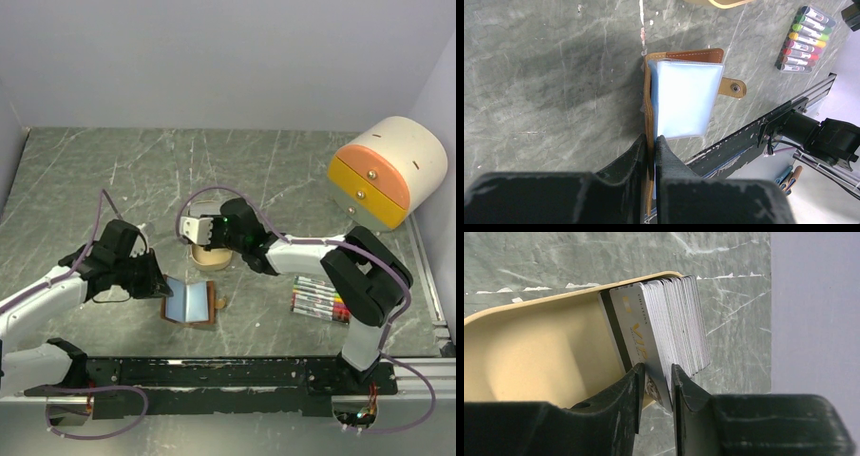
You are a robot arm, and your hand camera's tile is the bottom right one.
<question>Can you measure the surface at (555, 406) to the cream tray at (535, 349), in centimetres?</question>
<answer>approx. 12.8 cm</answer>
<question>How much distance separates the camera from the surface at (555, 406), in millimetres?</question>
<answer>approx. 39 mm</answer>
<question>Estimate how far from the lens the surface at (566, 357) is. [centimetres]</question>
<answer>approx. 16.0 cm</answer>
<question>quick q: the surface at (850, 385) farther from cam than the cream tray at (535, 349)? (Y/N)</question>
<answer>Y</answer>
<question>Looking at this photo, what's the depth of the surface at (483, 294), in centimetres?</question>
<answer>approx. 12.5 cm</answer>
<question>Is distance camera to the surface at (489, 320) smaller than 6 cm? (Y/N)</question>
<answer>N</answer>
